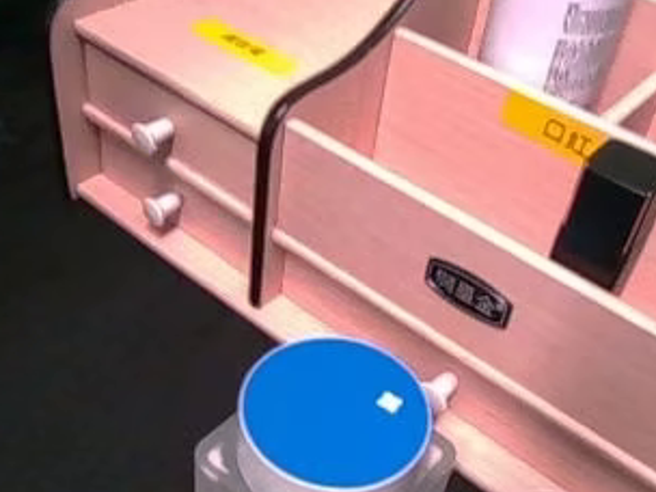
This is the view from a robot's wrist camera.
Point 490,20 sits 29.5 cm from the camera.
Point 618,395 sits 23.8 cm from the camera.
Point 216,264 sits 34.5 cm from the camera.
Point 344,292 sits 30.2 cm from the camera.
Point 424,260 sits 26.3 cm from the camera.
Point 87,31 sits 32.7 cm from the camera.
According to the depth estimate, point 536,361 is 25.2 cm from the camera.
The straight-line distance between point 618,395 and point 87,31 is 23.2 cm.
